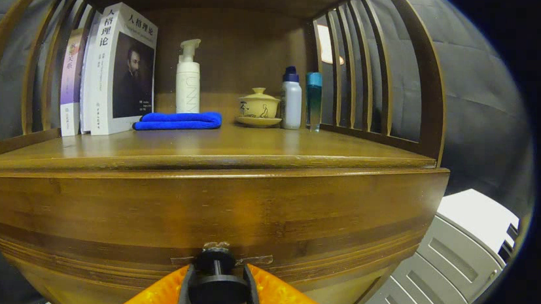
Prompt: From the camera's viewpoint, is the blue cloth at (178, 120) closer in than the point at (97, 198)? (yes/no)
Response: no

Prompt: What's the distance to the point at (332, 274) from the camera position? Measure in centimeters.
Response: 16.9 centimeters

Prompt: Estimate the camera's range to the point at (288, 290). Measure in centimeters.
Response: 9.4 centimeters

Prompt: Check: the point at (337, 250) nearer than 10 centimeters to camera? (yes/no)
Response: no

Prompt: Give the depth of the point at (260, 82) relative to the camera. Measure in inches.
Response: 18.7 inches

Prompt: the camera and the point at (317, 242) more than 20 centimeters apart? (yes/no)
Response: no

